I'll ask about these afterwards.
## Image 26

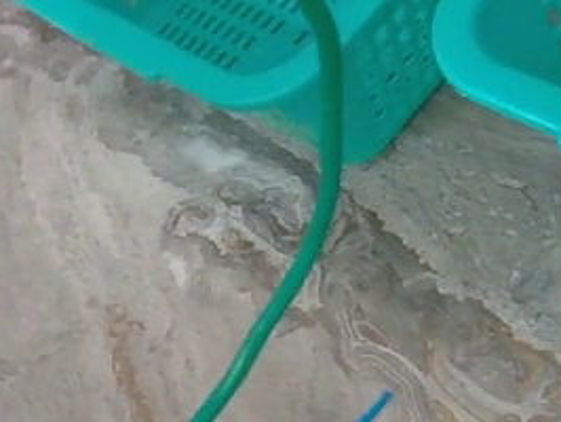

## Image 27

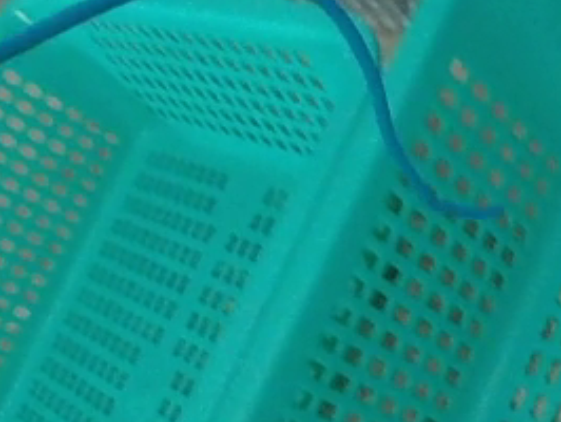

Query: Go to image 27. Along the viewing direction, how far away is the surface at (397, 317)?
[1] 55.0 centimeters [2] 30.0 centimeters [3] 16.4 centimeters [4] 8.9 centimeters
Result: 2
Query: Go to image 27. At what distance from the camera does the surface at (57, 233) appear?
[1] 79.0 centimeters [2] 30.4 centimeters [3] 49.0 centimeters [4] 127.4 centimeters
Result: 3
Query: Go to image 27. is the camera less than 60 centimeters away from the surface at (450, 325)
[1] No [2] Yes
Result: 2
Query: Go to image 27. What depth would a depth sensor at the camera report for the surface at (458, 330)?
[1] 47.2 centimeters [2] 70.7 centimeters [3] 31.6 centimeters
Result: 3
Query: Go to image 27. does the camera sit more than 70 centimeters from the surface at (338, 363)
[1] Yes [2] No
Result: 2
